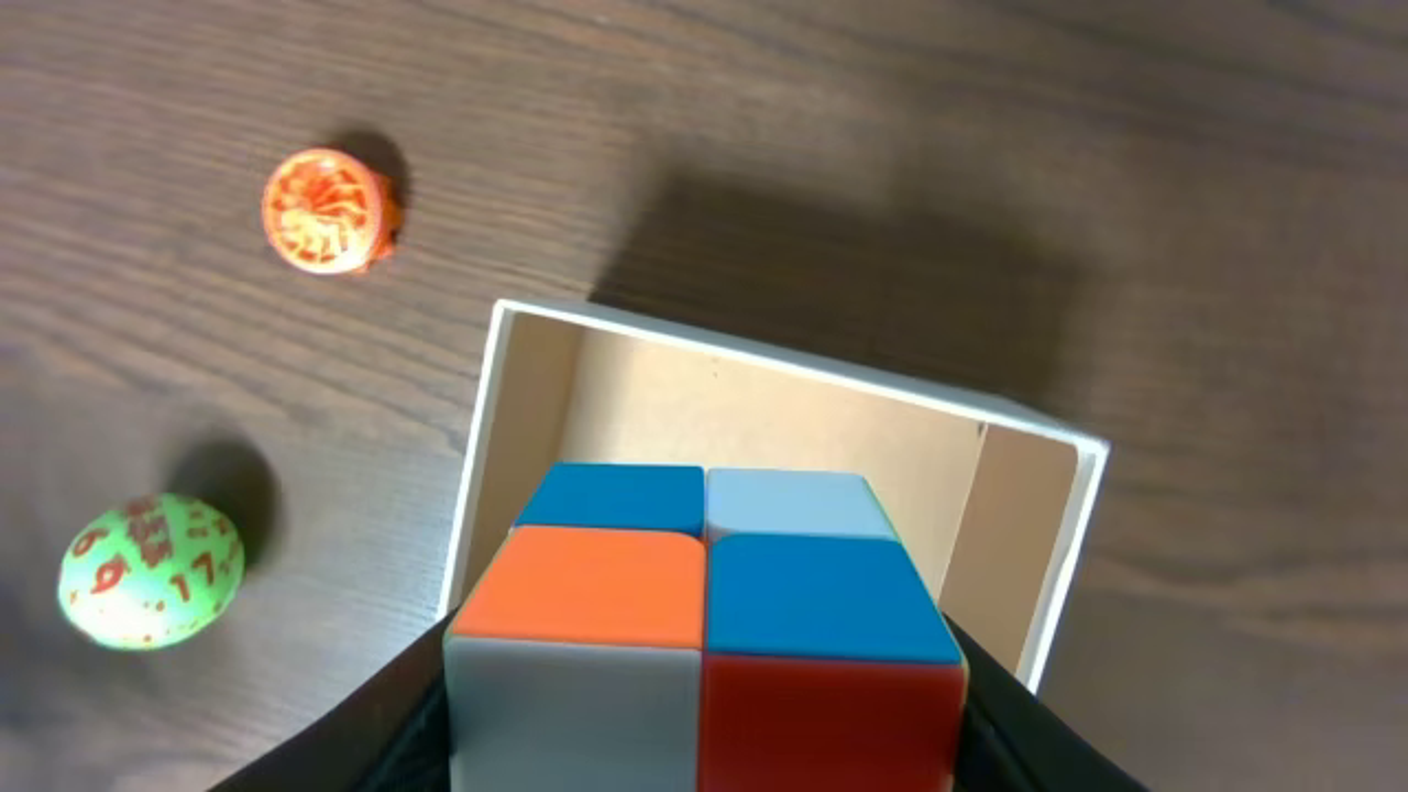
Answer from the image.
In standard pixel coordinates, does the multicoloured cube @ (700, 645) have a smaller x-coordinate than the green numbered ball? no
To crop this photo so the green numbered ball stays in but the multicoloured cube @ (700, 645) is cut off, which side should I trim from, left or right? right
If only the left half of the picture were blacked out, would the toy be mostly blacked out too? yes
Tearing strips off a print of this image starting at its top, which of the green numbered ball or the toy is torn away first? the toy
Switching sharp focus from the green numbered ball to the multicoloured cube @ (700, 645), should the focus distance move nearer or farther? nearer
